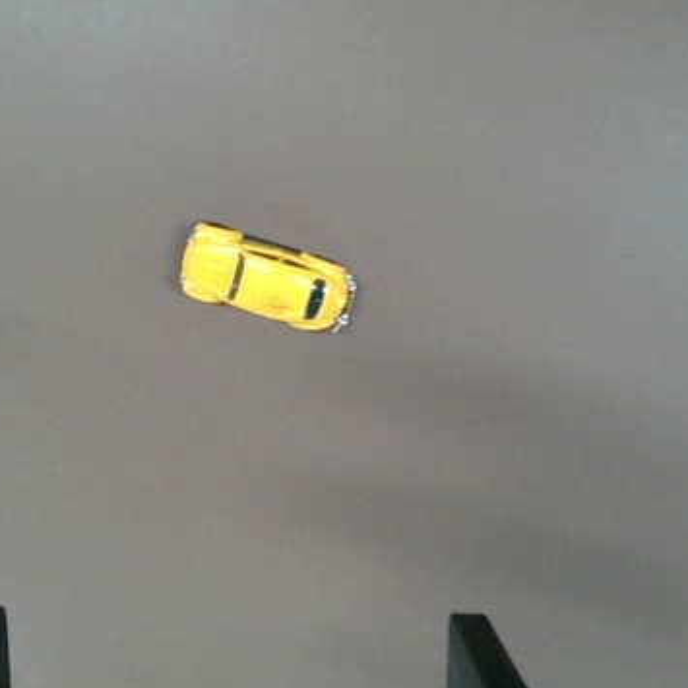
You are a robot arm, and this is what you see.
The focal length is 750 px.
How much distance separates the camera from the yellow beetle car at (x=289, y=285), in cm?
About 45.3 cm

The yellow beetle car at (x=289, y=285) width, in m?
About 0.046 m

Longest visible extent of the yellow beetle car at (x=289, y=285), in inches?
About 4.2 in

